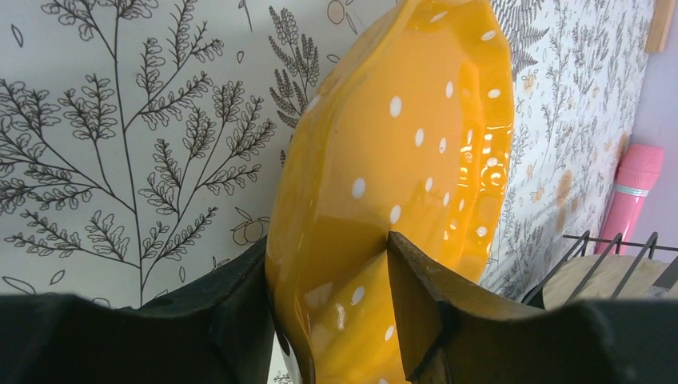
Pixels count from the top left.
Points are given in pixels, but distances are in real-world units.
From pixel x=34, y=236 to pixel x=197, y=106 it is 6.2 cm.
Pixel x=424, y=213 and pixel x=89, y=150 are 13.9 cm apart.
Looking through the camera, pixel x=89, y=150 is about 10.3 cm away.
Measured from the camera, pixel x=424, y=213 is 17.3 cm away.
Pixel x=576, y=229 is at a depth of 43.5 cm.
Along the camera's viewing axis, pixel x=242, y=230 is 14.1 cm out.
